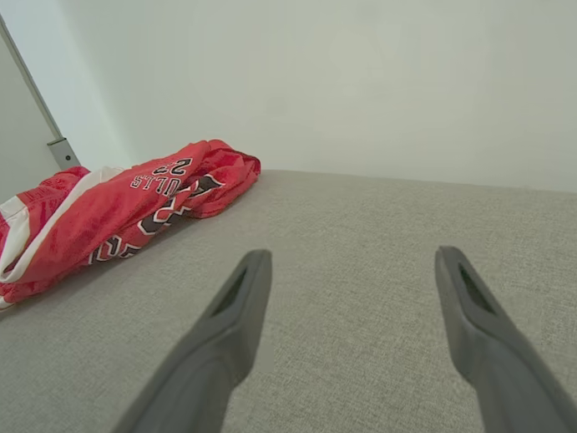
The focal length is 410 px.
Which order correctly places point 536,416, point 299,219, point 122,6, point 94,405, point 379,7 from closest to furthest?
point 536,416 → point 94,405 → point 299,219 → point 379,7 → point 122,6

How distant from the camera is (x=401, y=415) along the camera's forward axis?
192 millimetres

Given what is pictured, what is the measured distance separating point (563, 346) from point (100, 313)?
0.337 metres

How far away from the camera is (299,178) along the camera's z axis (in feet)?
1.737

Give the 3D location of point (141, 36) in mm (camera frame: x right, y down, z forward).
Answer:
(-292, -364, 887)

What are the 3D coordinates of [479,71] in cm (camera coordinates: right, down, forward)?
(23.7, -18.2, 47.7)

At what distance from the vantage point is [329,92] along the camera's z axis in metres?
0.645

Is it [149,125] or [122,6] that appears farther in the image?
[149,125]

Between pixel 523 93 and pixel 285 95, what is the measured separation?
1.265 feet

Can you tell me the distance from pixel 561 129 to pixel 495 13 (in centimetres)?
15.7

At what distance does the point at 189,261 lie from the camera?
1.276 feet

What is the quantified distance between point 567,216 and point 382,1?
374 millimetres

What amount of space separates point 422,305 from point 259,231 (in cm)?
19.4

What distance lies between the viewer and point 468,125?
0.518 meters

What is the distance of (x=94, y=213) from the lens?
16.17 inches

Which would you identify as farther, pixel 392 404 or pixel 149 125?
pixel 149 125

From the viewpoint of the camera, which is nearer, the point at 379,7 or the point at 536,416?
the point at 536,416

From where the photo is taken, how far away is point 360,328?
0.808ft

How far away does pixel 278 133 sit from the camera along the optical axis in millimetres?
763

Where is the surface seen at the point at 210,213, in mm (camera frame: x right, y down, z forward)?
(-81, -3, 466)

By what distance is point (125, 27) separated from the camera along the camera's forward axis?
35.62 inches

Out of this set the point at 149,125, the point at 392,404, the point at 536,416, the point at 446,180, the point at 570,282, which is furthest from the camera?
the point at 149,125

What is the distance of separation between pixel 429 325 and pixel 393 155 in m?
0.427
